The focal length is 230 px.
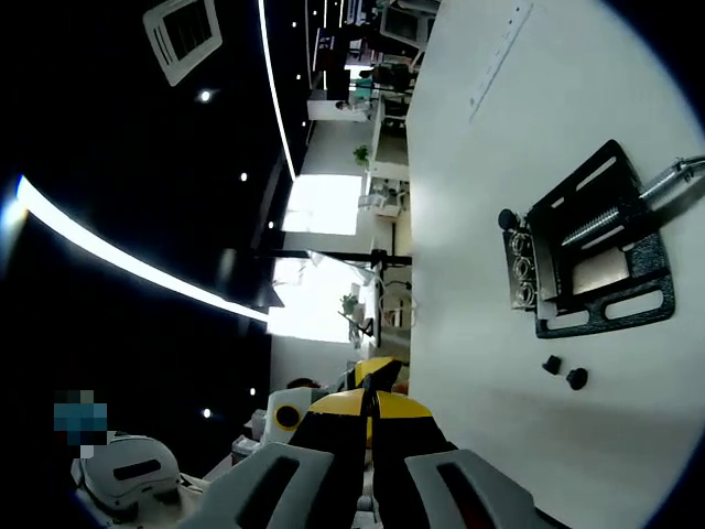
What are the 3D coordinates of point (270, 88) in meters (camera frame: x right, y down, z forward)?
(-1.748, -3.558, 3.010)

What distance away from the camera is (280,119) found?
3.520 m

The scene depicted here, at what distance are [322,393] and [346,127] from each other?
5736mm

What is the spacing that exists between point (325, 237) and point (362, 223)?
789 mm

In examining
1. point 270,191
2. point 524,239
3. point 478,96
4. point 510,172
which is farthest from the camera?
point 270,191

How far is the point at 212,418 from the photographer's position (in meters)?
2.582

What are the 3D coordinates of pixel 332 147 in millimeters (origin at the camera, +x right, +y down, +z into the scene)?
(-715, -2951, 4592)

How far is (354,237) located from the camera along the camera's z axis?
14.786 feet

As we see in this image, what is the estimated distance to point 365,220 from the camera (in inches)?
178.26

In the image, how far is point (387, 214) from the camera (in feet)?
14.179

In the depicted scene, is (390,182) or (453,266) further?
(390,182)

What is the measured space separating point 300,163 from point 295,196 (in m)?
0.786

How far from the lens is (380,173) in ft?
11.345

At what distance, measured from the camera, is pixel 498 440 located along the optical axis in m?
0.201

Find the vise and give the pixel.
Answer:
(600,320)

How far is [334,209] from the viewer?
4.536 meters

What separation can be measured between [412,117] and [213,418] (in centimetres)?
421.7

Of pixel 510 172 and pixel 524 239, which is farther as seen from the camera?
pixel 510 172
